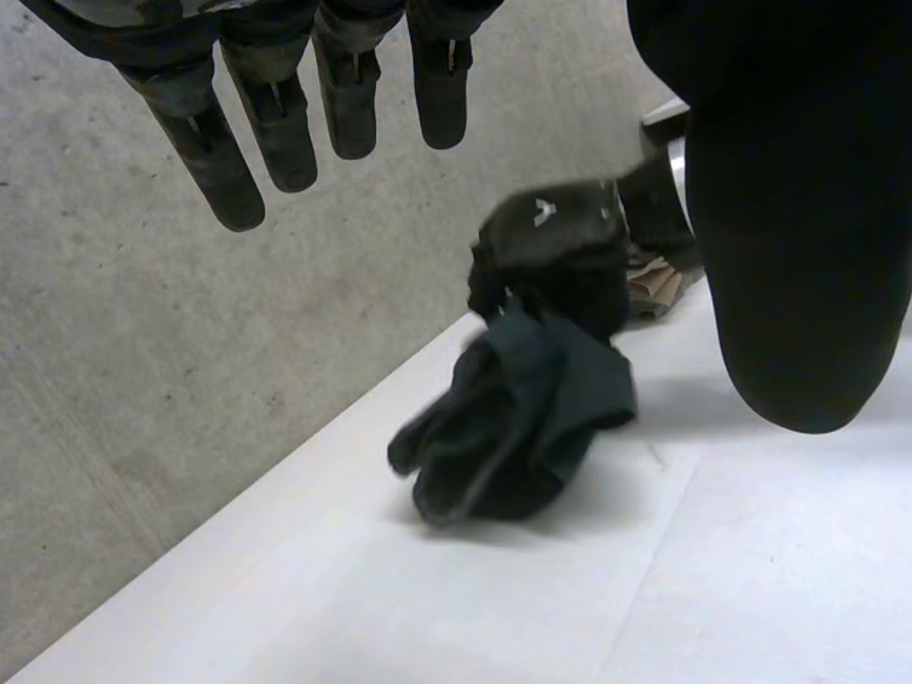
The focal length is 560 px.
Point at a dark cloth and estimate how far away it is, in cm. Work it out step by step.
Pixel: (502, 442)
Endpoints: (422, 514), (592, 338)
Size in the image = √((592 − 422)² + (514 − 338)²) = 245 px
True size ≈ 19.3 cm
Distance from the camera = focal length × true size / size in the image = 560 × 19.3 / 245 = 44.1 cm
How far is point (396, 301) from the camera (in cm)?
93.5
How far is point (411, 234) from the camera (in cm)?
96.7
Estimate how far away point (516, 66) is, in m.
1.229
